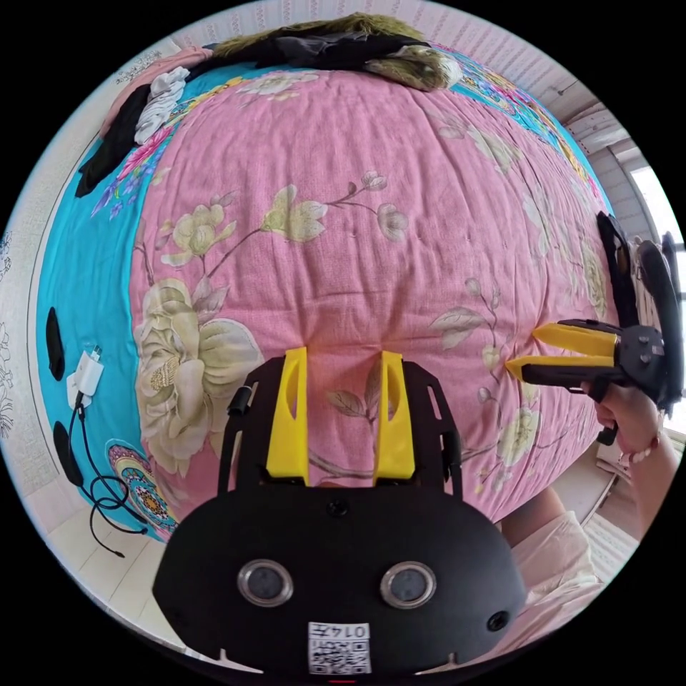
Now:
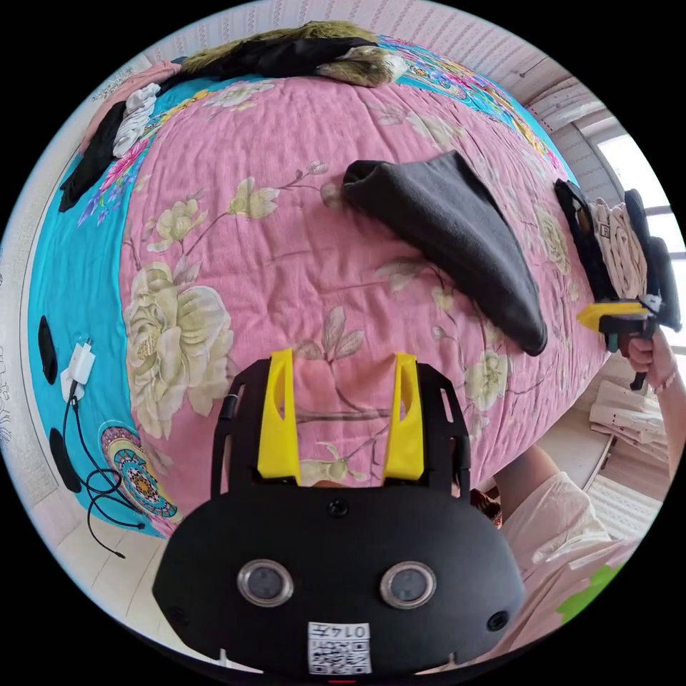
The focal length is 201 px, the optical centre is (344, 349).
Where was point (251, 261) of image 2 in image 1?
[290, 296]
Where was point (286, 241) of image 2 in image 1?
[332, 277]
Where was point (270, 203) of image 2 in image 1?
[315, 223]
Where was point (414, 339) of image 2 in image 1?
[461, 403]
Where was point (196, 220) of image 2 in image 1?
[222, 232]
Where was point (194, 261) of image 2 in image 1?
[218, 286]
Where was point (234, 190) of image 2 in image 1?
[270, 199]
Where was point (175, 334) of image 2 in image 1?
[196, 369]
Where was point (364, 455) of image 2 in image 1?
hidden
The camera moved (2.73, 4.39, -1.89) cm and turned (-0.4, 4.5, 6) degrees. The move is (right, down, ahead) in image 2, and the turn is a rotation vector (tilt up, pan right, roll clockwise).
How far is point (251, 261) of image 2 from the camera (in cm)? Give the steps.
Match in image 1: (290, 296)
Lens distortion: too large to triangulate
Estimated depth: about 16.2 cm
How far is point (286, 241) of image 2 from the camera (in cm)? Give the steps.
Match in image 1: (332, 277)
Lens distortion: too large to triangulate
Estimated depth: about 16.4 cm
